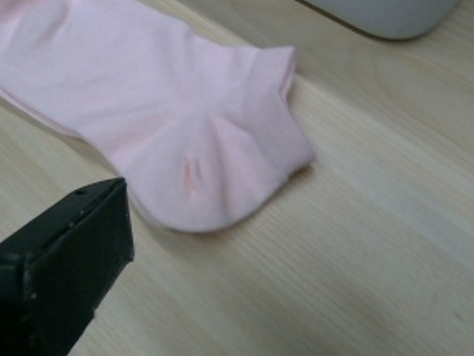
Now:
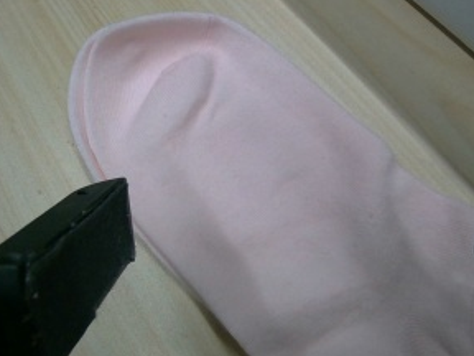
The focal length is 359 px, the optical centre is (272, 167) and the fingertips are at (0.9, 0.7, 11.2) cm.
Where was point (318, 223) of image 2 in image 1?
[146, 74]
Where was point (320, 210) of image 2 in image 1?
[146, 67]
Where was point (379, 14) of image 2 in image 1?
out of view
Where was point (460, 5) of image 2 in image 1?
out of view
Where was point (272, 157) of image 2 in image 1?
[112, 46]
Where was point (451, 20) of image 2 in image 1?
out of view
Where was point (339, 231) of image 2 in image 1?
[159, 76]
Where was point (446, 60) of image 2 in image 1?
out of view
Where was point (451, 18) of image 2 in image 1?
out of view
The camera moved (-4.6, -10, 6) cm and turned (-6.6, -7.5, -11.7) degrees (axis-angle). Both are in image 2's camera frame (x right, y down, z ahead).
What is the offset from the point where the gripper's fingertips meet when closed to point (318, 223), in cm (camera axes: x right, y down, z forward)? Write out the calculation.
Same point in image 1: (146, 74)
Lens distortion: small
Corrected for the turn = (146, 74) rotated by (6.6, 7.5, 11.7) degrees = (218, 13)
Shift in y = 13 - 223 = -210 px
Pixels from centre = 13 - 167 = -154 px
Depth = (focal length * move down - pixels from centre * move ahead) / shift = (359 * (-10) - (-154) * 6) / (-210) = (-3590 - (-924)) / (-210) = -2666 / (-210) = 12.7 cm
Right of the camera = (x - centre x) * depth / focal length = (318 - 272) * 12.7 / 359 = 1.6 cm
Down from the camera = (y - centre y) * depth / focal length = (223 - 167) * 12.7 / 359 = 2.0 cm
From the fingertips = (right, down, depth) - fingertips = (1.6, 2.0, 12.7) - (0.9, 0.7, 11.2) = (0.7, 1.3, 1.5) cm
If I closed now, would that point be between the fingertips? maybe
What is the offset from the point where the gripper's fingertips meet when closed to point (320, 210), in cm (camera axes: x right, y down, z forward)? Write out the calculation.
Same point in image 1: (146, 67)
Lens distortion: small
Corrected for the turn = (146, 67) rotated by (6.6, 7.5, 11.7) degrees = (219, 6)
Shift in y = 6 - 210 = -204 px
Pixels from centre = 6 - 167 = -161 px
Depth = (focal length * move down - pixels from centre * move ahead) / shift = (359 * (-10) - (-161) * 6) / (-204) = (-3590 - (-966)) / (-204) = -2624 / (-204) = 12.9 cm
Right of the camera = (x - centre x) * depth / focal length = (320 - 272) * 12.9 / 359 = 1.7 cm
Down from the camera = (y - centre y) * depth / focal length = (210 - 167) * 12.9 / 359 = 1.5 cm
From the fingertips = (right, down, depth) - fingertips = (1.7, 1.5, 12.9) - (0.9, 0.7, 11.2) = (0.8, 0.8, 1.7) cm
If I closed now, would that point be between the fingertips? maybe
